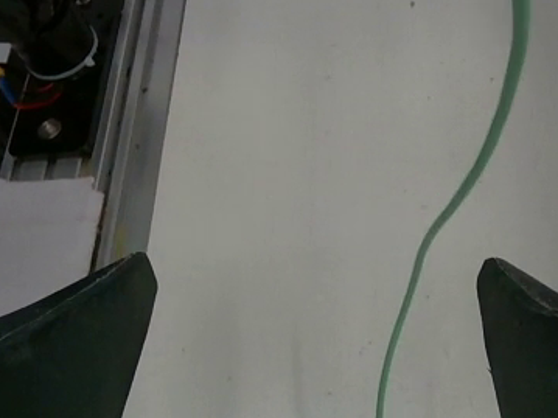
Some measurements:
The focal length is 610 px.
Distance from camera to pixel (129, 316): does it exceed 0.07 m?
yes
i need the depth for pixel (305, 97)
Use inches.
19.5 in
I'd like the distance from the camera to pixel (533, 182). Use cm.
41.6 cm
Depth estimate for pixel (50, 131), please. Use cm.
51.9 cm
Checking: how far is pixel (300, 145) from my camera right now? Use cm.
47.4 cm
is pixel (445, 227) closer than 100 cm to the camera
yes
